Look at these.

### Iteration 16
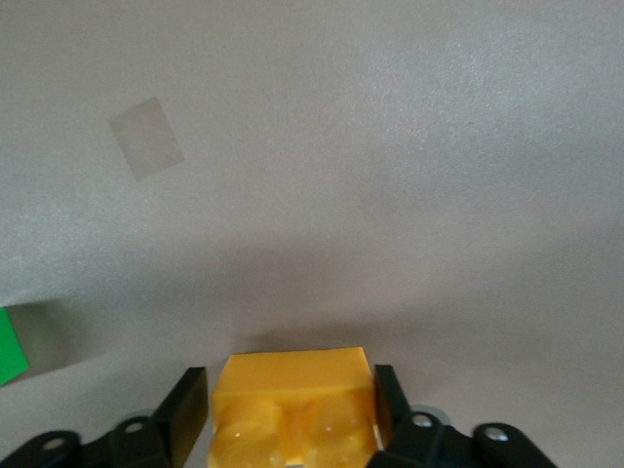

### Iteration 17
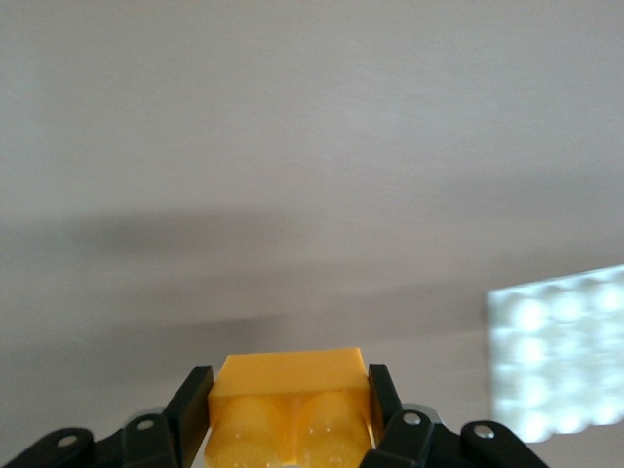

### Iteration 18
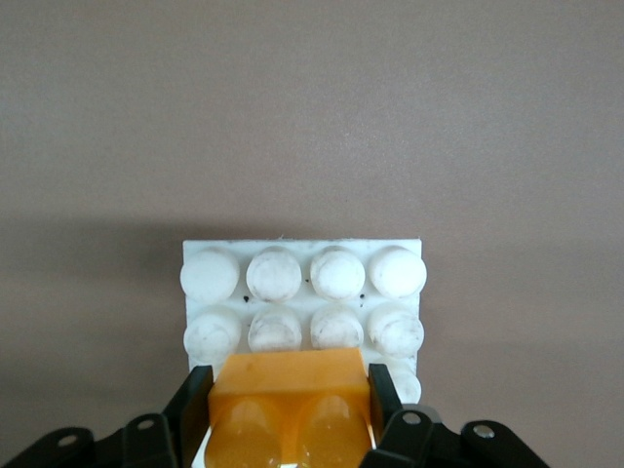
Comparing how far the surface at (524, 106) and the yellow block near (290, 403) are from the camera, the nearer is the yellow block near (290, 403).
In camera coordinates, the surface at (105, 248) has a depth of 20.1 cm.
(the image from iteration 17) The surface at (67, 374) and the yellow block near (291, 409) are 20.5 cm apart.
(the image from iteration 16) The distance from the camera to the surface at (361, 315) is 17.5 cm.
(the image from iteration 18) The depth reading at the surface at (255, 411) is 12.9 cm.
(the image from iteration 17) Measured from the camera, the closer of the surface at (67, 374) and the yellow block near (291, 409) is the yellow block near (291, 409).
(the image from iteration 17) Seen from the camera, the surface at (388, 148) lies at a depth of 26.5 cm.
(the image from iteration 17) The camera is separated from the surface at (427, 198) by 27.5 cm.
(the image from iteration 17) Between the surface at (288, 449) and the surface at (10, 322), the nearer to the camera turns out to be the surface at (288, 449).
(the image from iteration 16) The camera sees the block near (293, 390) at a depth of 13.9 cm.
